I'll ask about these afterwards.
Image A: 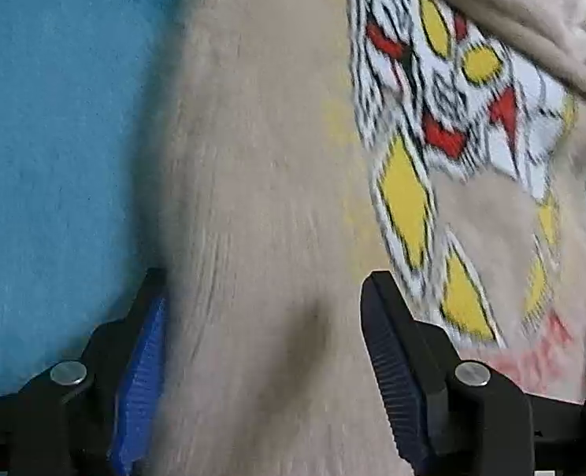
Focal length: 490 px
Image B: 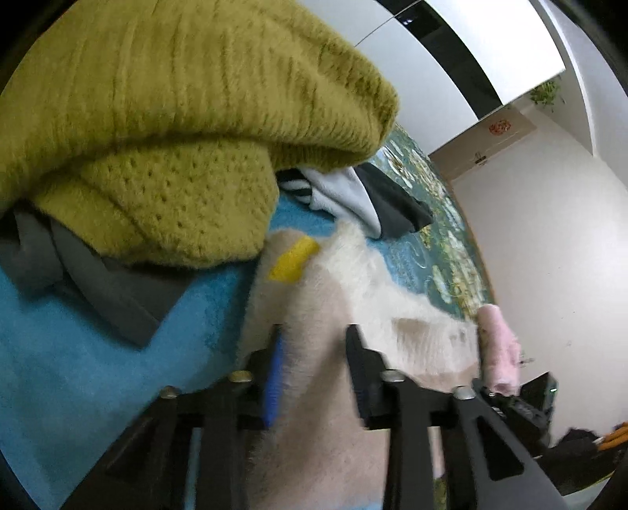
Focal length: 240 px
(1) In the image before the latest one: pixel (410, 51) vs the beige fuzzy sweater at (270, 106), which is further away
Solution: pixel (410, 51)
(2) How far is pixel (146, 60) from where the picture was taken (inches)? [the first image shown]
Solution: ~5.5 in
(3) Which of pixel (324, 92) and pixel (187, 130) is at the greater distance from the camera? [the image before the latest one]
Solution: pixel (324, 92)
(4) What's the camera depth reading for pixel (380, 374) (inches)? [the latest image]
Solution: ~3.2 in
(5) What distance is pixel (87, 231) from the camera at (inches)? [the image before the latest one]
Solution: ~4.8 in
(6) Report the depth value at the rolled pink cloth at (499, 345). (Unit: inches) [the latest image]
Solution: ~17.5 in
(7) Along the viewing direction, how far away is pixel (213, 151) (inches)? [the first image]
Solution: ~5.2 in
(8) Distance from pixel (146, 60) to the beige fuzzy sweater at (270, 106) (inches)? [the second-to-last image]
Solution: ~1.6 in
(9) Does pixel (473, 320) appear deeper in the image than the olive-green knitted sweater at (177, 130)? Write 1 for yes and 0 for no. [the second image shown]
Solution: 1
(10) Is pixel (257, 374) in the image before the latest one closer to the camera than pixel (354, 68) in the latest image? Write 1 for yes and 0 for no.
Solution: 1
